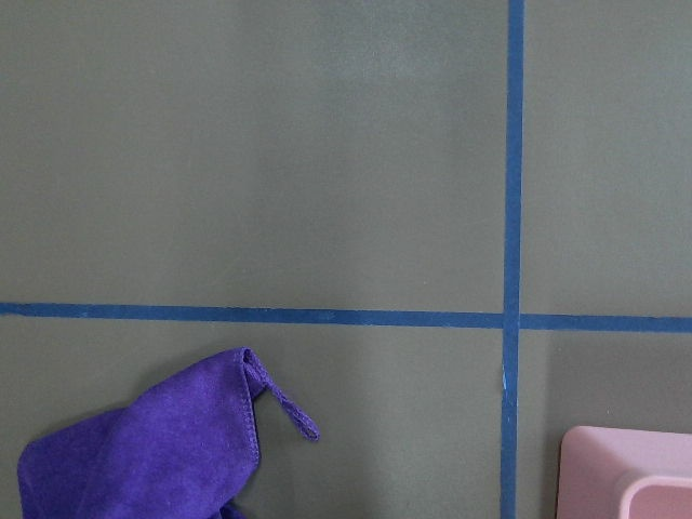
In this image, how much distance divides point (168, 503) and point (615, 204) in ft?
1.095

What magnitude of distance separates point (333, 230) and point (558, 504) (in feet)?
0.745

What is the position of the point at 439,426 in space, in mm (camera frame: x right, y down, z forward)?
(61, 111, 330)

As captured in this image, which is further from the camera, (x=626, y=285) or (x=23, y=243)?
(x=23, y=243)

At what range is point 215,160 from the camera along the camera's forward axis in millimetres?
342

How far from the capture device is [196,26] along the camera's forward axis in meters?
0.344

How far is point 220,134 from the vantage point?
342 millimetres

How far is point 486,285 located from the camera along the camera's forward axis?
32.8 centimetres

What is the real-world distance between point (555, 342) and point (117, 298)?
29.7 centimetres

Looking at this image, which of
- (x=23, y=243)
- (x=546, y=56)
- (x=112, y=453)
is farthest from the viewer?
(x=23, y=243)

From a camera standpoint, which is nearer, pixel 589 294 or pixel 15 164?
pixel 589 294

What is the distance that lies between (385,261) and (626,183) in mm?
163

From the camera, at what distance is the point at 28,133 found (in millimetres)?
353

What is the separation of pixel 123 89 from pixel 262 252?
15.0cm

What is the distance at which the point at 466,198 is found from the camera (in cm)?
32.9

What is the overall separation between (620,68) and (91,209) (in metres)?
0.367

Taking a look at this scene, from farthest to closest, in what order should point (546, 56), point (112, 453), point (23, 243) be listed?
1. point (23, 243)
2. point (546, 56)
3. point (112, 453)

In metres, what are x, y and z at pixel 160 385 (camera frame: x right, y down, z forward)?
(-0.121, 0.083, 0.324)

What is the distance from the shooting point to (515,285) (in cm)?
32.6

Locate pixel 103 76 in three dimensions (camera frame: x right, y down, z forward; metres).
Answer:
(-0.171, -0.127, 0.349)

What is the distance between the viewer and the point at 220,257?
342 mm

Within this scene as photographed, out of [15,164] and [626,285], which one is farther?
[15,164]

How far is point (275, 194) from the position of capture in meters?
0.339
